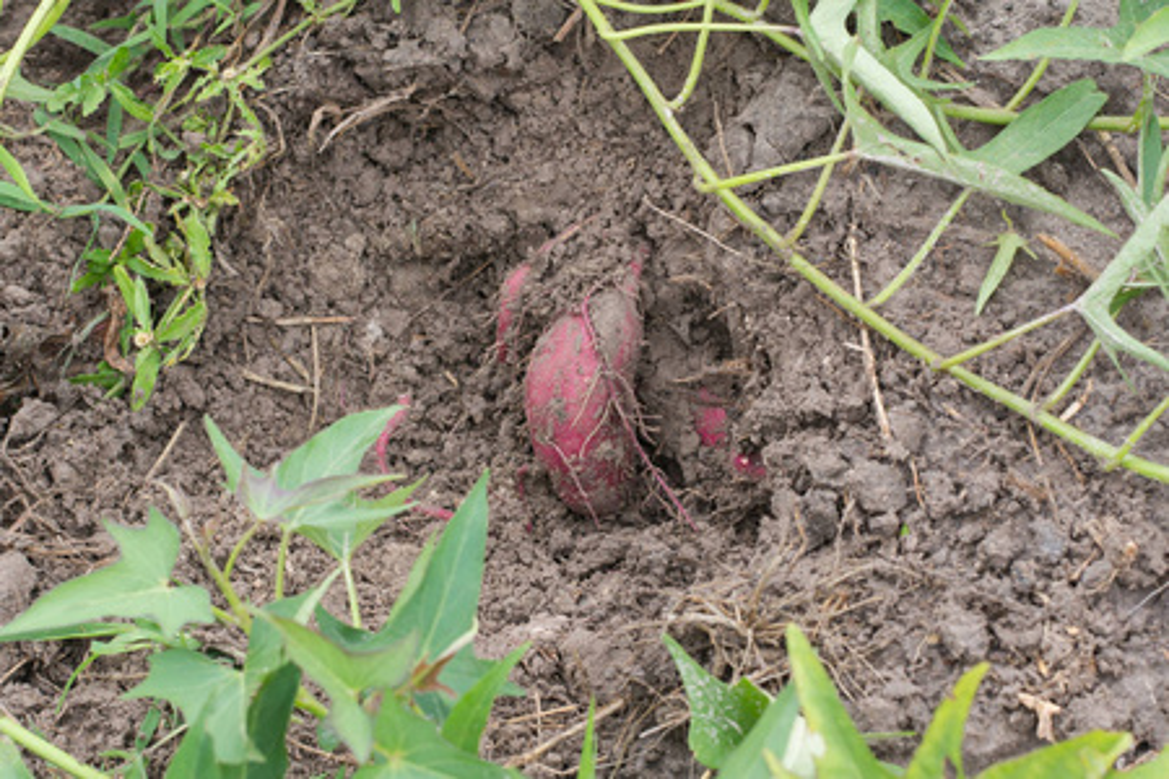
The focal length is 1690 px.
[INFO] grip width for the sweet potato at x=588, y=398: 5 cm
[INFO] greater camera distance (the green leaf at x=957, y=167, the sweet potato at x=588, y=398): the sweet potato
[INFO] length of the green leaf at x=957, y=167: 12 cm
